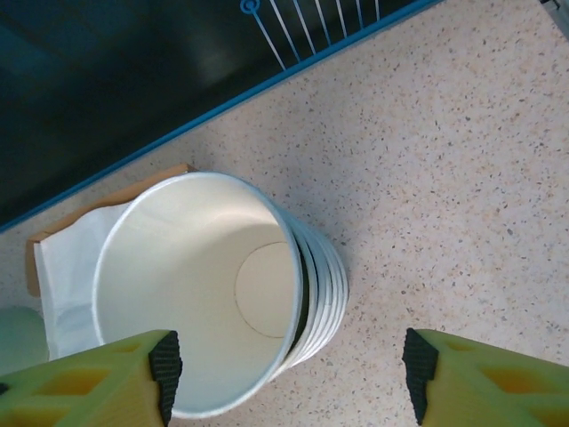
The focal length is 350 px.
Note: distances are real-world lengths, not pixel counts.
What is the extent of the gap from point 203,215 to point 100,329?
6.4 centimetres

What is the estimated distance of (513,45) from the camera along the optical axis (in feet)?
1.010

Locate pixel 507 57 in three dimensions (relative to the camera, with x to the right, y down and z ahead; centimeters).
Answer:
(19.8, -14.3, 30.7)

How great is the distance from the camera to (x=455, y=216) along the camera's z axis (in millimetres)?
297

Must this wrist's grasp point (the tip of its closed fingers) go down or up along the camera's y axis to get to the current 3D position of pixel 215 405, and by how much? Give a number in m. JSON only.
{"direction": "down", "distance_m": 0.037}

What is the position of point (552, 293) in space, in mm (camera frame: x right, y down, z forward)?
(206, 59, 266)

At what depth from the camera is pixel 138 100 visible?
36.0 centimetres

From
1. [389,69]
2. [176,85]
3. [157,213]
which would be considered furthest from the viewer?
[176,85]

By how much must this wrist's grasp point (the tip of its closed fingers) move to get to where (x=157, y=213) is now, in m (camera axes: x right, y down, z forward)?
(-0.058, -0.036, 0.060)

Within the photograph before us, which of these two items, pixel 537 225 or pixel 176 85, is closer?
pixel 537 225

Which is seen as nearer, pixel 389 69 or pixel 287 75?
pixel 389 69

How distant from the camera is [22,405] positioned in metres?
0.059

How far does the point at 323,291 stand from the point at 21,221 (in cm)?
48.4

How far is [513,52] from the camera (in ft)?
1.006

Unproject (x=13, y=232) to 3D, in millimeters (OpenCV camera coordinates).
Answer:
(-363, 21, 459)

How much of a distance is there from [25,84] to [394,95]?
0.332 metres

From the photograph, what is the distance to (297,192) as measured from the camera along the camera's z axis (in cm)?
34.5

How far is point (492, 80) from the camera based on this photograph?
1.010ft

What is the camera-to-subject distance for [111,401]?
61 mm

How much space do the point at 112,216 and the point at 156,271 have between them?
0.215m

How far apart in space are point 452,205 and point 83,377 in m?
0.297

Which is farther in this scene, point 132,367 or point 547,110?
point 547,110

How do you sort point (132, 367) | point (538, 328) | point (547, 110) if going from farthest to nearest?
1. point (547, 110)
2. point (538, 328)
3. point (132, 367)

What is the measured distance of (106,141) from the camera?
40.4 cm

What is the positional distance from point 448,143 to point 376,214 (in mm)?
90

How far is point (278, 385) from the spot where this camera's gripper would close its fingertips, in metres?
0.254

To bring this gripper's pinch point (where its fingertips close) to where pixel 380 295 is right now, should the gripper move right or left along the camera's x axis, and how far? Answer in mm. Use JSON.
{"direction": "right", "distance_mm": 81}
